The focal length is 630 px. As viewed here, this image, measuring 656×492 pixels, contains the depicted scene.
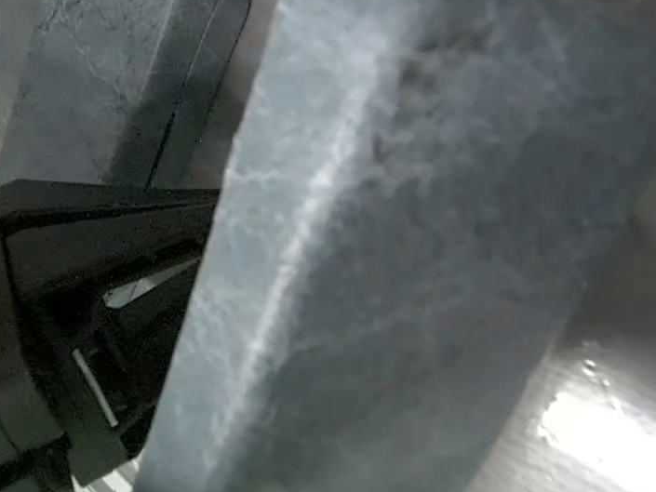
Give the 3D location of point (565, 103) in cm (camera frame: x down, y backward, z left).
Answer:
(-1.7, -8.9, -3.0)

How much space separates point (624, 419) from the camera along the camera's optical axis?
0.513 ft

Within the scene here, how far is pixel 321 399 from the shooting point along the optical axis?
9.0 centimetres

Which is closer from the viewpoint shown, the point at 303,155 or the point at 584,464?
the point at 303,155

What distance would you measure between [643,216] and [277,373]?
0.331 ft

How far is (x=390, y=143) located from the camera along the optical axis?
0.074 meters

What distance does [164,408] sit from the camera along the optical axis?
0.303ft

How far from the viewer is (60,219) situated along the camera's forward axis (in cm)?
15.5

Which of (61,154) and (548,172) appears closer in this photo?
(548,172)

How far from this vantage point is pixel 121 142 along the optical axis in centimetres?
18.6

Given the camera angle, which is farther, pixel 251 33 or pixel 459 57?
pixel 251 33

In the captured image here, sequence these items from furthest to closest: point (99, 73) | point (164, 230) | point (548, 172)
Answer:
point (99, 73) > point (164, 230) > point (548, 172)

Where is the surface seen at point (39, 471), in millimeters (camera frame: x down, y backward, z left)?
(44, -124, 61)

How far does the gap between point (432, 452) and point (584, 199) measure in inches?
1.84

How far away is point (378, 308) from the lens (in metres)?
0.087

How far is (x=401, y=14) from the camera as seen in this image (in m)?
0.067

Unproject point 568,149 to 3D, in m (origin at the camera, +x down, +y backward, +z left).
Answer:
(-0.013, -0.095, -0.032)

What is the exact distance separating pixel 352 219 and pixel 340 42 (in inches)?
0.75

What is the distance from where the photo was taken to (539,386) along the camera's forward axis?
16.5 cm

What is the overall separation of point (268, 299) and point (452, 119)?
30mm

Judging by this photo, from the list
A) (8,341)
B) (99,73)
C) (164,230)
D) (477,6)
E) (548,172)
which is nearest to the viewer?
(477,6)
